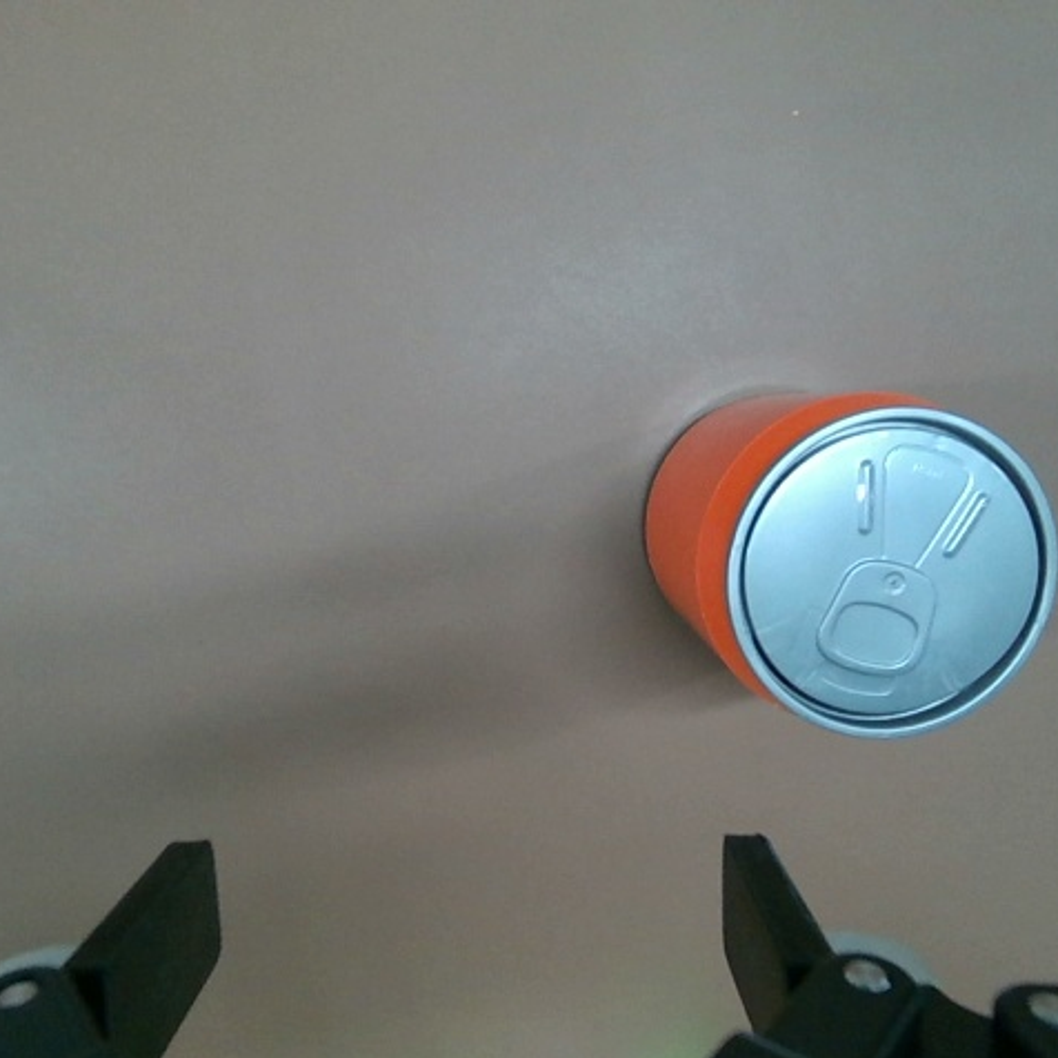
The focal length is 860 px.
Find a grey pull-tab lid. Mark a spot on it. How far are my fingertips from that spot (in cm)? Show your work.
Where the fingertips would meet: at (471, 850), depth ~ 16.4 cm
Grey pull-tab lid: at (894, 550), depth ~ 41.9 cm
Forward = object depth - fingertip depth = 41.9 - 16.4 = 25.5 cm
Right of the fingertips ~ 19.0 cm
Down from the fingertips ~ -5.3 cm
Distance = sqrt(forward**2 + right**2 + down**2) = sqrt(25.5**2 + 19.0**2 + (-5.3)**2) = 32.2 cm
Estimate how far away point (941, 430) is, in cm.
41.2
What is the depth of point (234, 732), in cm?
64.5
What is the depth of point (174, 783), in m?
0.650
